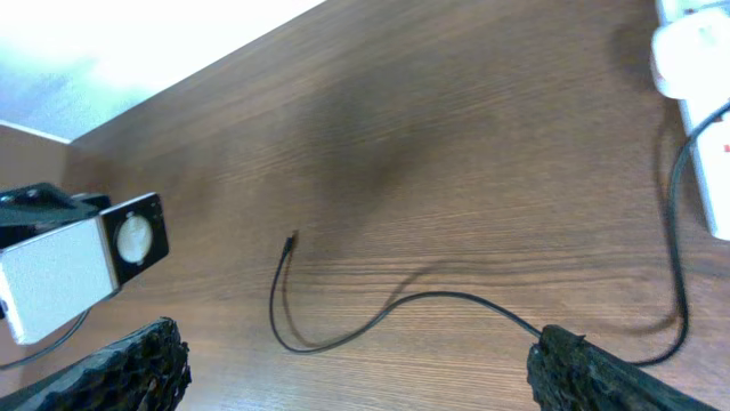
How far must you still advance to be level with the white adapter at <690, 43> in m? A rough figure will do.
0.20
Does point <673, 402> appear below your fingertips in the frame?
yes
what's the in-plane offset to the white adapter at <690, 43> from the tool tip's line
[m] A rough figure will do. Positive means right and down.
(0.22, -0.07)
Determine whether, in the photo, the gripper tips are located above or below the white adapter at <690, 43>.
below
